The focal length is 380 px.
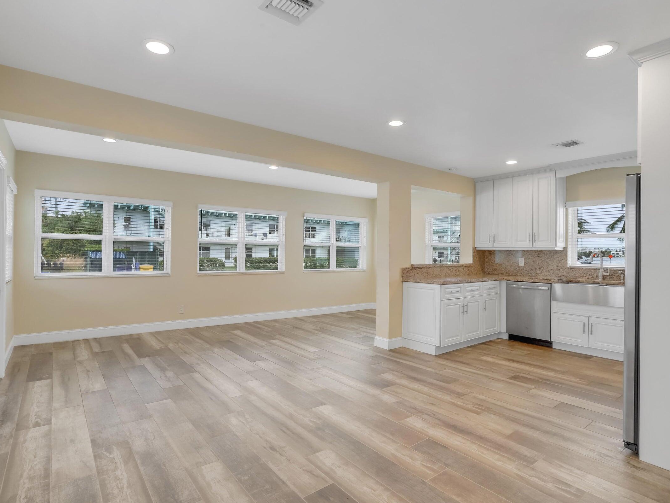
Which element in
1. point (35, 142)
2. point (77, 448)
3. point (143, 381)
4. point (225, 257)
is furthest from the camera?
point (225, 257)

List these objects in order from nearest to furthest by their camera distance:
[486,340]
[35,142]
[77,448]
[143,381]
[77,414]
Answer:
[77,448] → [77,414] → [143,381] → [35,142] → [486,340]

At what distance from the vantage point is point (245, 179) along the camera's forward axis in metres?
6.81

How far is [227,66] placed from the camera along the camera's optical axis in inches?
105

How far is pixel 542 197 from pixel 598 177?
30.6 inches

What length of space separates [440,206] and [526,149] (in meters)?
3.37

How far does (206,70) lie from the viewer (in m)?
2.73

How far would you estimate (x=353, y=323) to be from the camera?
6.96 metres

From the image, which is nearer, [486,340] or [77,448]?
[77,448]

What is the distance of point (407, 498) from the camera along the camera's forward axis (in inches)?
78.1

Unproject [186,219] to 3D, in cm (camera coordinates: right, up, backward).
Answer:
(-249, 53, -639)

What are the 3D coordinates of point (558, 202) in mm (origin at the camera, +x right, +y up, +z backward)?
(3200, 696, -5527)

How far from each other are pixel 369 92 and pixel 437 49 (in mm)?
748

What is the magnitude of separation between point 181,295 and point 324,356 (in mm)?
2943

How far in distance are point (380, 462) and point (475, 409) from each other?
1.18m

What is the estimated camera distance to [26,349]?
4.90 metres

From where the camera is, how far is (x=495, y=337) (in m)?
5.84

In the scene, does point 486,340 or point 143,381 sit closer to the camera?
point 143,381

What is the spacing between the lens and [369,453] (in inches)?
95.3

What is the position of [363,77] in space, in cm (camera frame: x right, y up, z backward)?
(21, 129, -283)

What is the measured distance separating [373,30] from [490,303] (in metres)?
4.46

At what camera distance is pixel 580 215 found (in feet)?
18.6

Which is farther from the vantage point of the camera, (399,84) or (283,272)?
(283,272)
